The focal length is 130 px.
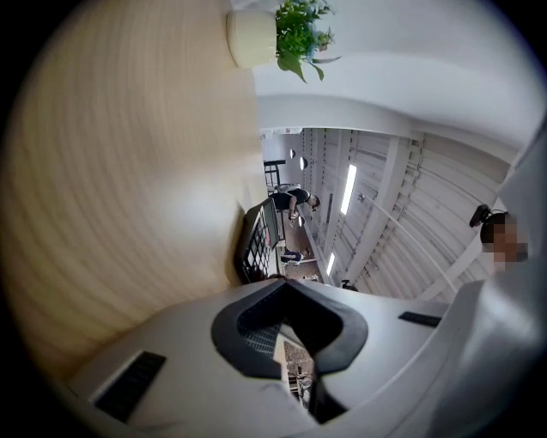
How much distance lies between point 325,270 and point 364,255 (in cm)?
188.9

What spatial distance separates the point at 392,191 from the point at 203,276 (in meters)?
2.62

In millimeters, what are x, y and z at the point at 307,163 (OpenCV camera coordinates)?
(1291, -2117, 4581)

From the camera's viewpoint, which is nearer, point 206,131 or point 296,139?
point 206,131

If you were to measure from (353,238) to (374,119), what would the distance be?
310.4 centimetres

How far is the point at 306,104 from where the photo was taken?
87.6 centimetres

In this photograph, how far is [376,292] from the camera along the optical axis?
2.31m

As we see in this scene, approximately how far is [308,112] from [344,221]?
349.6cm

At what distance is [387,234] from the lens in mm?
2048

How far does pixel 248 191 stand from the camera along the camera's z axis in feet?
0.89

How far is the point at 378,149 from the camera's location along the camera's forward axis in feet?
6.33

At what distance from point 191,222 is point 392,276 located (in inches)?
126.98

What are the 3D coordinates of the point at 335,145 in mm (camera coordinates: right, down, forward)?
(1856, -2246, 3358)

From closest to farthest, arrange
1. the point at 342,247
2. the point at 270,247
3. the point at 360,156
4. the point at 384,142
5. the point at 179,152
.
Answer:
the point at 179,152, the point at 270,247, the point at 384,142, the point at 360,156, the point at 342,247

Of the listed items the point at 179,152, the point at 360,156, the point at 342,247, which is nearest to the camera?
the point at 179,152

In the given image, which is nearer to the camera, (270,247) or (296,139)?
(270,247)

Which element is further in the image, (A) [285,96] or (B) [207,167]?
(A) [285,96]

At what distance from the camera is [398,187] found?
5.269 ft

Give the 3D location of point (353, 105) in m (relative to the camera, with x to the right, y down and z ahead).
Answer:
(0.735, -1.080, 0.840)

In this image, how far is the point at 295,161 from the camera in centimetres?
481.6

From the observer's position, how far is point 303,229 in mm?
4664

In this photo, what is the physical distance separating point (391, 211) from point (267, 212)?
109.33 inches

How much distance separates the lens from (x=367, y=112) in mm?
867
